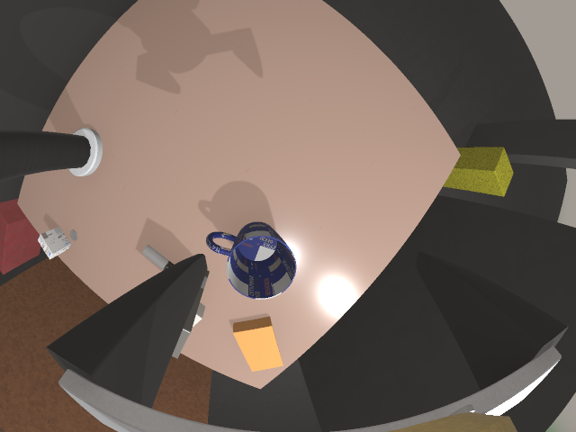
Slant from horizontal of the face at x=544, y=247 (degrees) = 90
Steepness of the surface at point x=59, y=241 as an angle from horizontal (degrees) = 90
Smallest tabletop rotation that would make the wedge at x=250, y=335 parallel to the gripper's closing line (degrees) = 82
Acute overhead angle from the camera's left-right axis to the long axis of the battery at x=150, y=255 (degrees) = 40
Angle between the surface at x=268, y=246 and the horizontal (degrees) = 0
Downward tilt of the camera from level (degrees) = 75
